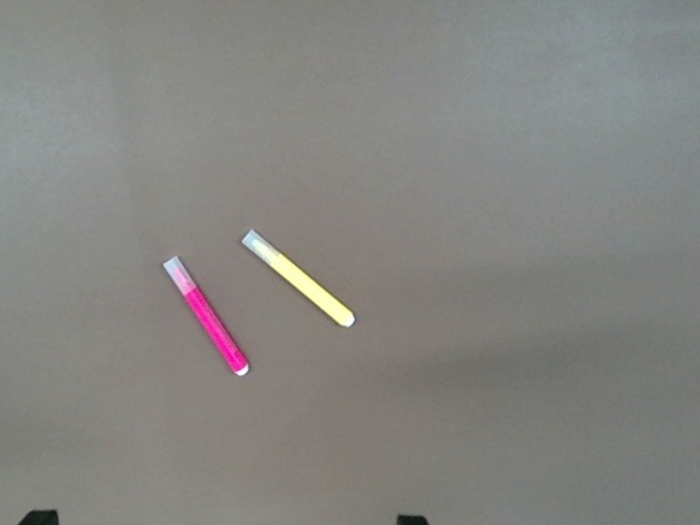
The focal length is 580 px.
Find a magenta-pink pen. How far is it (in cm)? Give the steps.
Pixel: (175, 270)
Edges: (168, 259), (245, 373)
Apparent size = sqrt((245 - 168)^2 + (373 - 259)^2) = 138 px
True size: about 13.2 cm
Depth = focal length * true size / apparent size = 580 * 13.2 / 138 = 55.5 cm
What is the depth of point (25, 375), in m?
0.570
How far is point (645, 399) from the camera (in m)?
0.580
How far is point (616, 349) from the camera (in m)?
0.567
